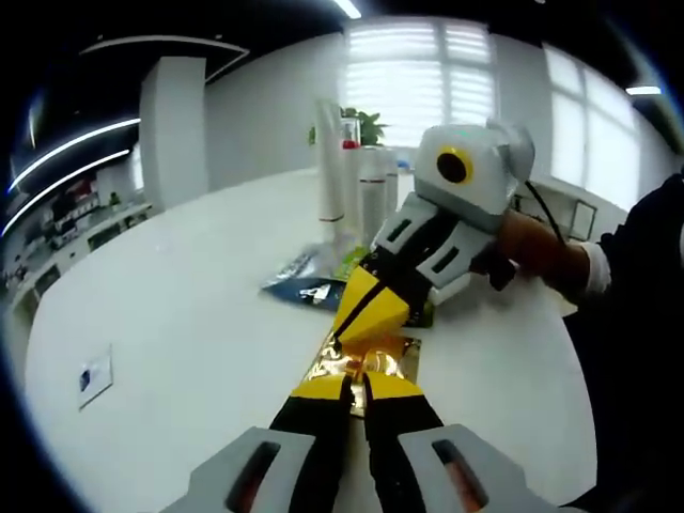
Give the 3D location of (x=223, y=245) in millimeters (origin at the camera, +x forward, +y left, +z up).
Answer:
(305, 197, 39)

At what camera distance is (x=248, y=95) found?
2170 mm

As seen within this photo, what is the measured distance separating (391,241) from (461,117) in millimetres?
2416

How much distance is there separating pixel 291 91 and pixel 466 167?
9.736 feet

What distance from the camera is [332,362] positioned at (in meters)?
0.13

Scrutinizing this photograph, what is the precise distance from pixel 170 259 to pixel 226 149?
9.396ft

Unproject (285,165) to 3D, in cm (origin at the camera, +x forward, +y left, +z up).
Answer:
(255.4, 84.3, 133.1)

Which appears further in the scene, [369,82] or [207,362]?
[369,82]

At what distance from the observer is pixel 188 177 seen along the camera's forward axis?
193.6cm

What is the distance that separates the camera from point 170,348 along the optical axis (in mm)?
131

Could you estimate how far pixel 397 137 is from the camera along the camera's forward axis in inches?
80.49

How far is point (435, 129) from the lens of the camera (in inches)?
4.91

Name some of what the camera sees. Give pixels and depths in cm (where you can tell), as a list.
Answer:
- small card (94, 376)
- crumpled gold foil packet (398, 353): 13.6 cm
- dark blue sachet (310, 291): 19.4 cm
- white table (182, 299): 18.7 cm

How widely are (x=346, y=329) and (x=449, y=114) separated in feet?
8.12

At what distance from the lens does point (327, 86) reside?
191.6 centimetres

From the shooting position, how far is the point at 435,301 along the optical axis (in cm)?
14.0

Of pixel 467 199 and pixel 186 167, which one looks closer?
pixel 467 199

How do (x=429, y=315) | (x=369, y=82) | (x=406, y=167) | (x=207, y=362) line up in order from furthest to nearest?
(x=369, y=82), (x=406, y=167), (x=429, y=315), (x=207, y=362)
